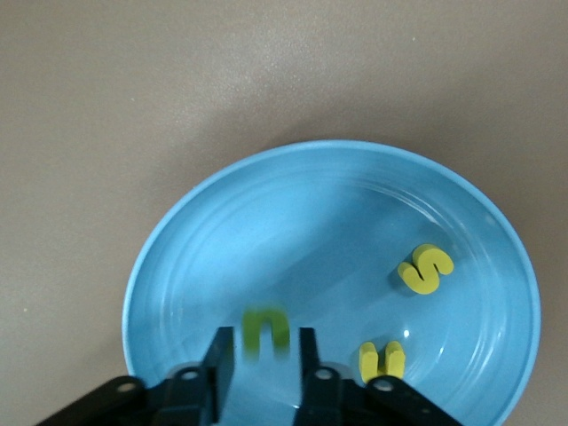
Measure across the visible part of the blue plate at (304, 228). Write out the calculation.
Actual size: about 18.2 cm
Edge pixels: (129, 283), (536, 283)
Size in the image = 536 - 129 = 407 px
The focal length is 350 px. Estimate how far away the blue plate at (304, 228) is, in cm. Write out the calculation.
Distance from the camera = focal length * actual size / size in the image = 350 * 18.2 / 407 = 15.7 cm
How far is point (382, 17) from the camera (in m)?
0.148
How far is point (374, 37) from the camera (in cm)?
15.0
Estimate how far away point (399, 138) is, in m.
0.162
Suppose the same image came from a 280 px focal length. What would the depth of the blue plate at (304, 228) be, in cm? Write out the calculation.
Distance from the camera = focal length * actual size / size in the image = 280 * 18.2 / 407 = 12.5 cm
